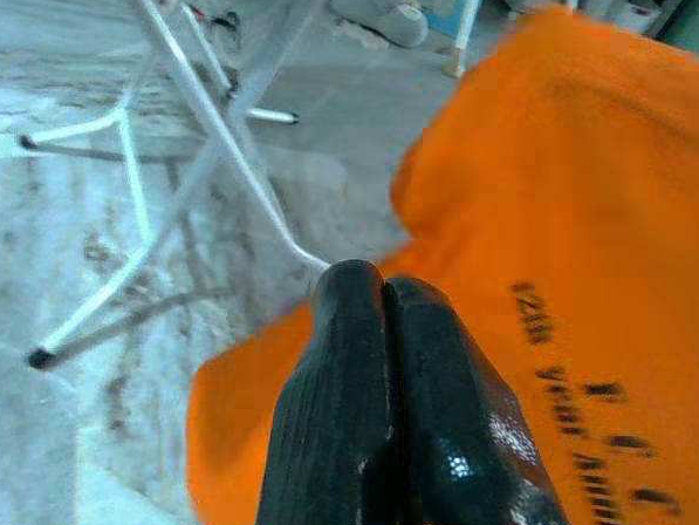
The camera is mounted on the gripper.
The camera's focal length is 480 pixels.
Say which is more distant from the camera: the spot at pixel <95, 399> or the spot at pixel <354, 383>.
=> spot at pixel <95, 399>
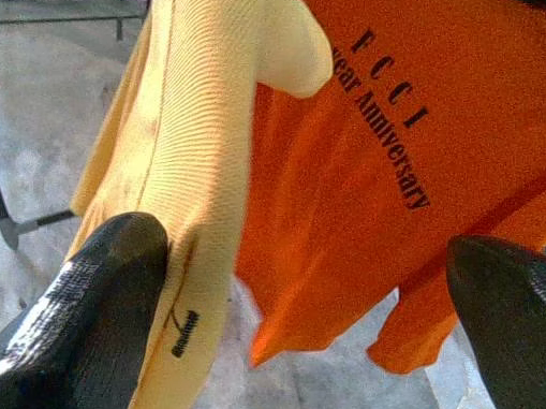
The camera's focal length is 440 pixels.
Say which is more distant from the camera: the spot at pixel <18, 49> or the yellow cloth @ <189, 173>.
=> spot at pixel <18, 49>
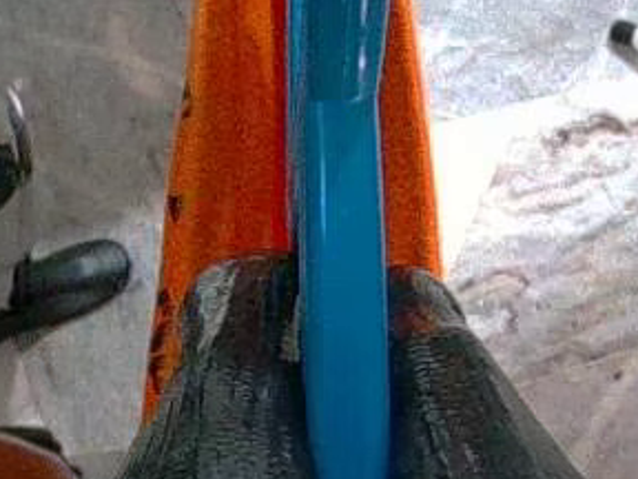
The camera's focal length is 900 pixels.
Say which is more distant from the camera: the blue bar @ <344, 94> or the spot at pixel <632, 74>.
=> spot at pixel <632, 74>
